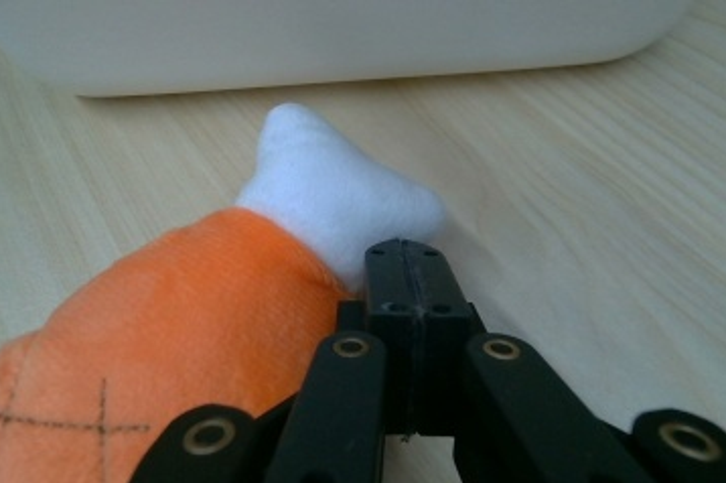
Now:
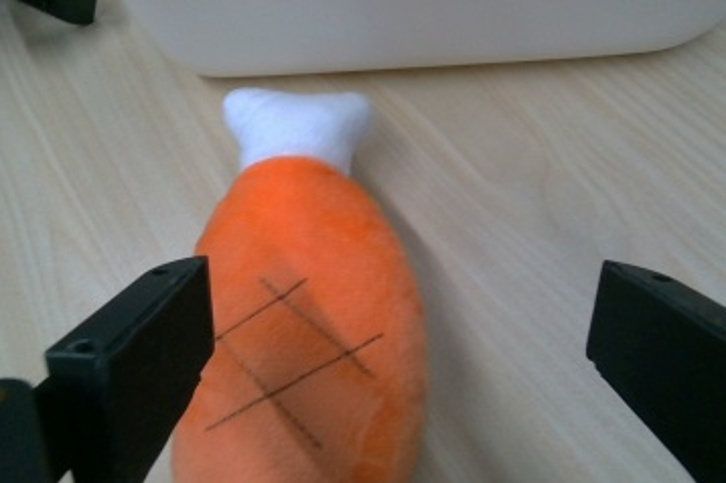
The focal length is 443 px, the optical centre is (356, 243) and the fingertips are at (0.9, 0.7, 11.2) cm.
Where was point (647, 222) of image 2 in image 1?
[607, 262]
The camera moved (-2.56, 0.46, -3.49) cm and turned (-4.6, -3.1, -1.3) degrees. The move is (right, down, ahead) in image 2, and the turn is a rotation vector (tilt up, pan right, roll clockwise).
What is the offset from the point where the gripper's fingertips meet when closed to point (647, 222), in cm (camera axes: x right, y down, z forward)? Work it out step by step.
Same point in image 1: (607, 262)
Lens distortion: small
Without the rotation = (607, 262) rotated by (4.6, 3.1, 1.3) degrees = (639, 233)
Shift in y = 233 - 222 = 11 px
Pixels from centre = 233 - 243 = -10 px
Depth = (focal length · move down - pixels from centre · move ahead) / shift = (443 · 0.46 - (-10) · (-3.49)) / 11 = (203.78 - 34.9) / 11 = 168.88 / 11 = 15.4 cm
Right of the camera ≈ 10.3 cm
Down from the camera ≈ -0.7 cm
Offset = (right, down, depth) - fingertips = (10.3, -0.7, 15.4) - (0.9, 0.7, 11.2) = (9.4, -1.4, 4.2) cm
Would closing now pinch that exact spot? no
